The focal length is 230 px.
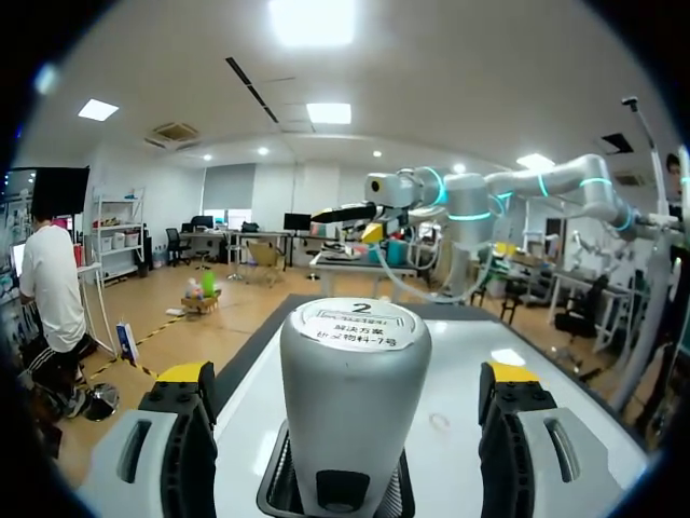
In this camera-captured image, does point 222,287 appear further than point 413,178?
Yes

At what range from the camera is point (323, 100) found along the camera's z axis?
2.364 m

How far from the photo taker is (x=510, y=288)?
3.149 m

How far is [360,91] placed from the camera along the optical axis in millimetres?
2108

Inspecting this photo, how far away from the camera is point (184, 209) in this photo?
14.535 feet

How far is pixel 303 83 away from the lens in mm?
1935

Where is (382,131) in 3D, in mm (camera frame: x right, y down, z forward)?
(513, -2230, 3244)

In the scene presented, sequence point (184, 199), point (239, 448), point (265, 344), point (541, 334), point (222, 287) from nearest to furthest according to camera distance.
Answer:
1. point (239, 448)
2. point (265, 344)
3. point (541, 334)
4. point (222, 287)
5. point (184, 199)

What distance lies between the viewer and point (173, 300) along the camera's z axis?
2.249 meters

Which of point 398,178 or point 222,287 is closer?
point 398,178

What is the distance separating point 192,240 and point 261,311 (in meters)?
3.674

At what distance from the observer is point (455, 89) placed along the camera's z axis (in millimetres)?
1721

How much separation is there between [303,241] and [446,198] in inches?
181.84

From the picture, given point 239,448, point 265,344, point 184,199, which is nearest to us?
point 239,448

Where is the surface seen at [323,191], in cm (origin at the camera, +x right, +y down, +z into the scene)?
(-60.1, -169.3, 489.6)

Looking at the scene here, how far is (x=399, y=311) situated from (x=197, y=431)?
8.2 cm

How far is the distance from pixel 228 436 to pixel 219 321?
2230 mm

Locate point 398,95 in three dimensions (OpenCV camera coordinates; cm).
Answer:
(56.6, -204.6, 211.5)

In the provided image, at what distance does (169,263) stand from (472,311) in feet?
18.612

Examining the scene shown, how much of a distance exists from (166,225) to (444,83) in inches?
222.59

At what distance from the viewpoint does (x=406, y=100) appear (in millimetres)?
2208

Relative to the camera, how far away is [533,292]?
10.780 feet

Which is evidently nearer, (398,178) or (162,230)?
(398,178)
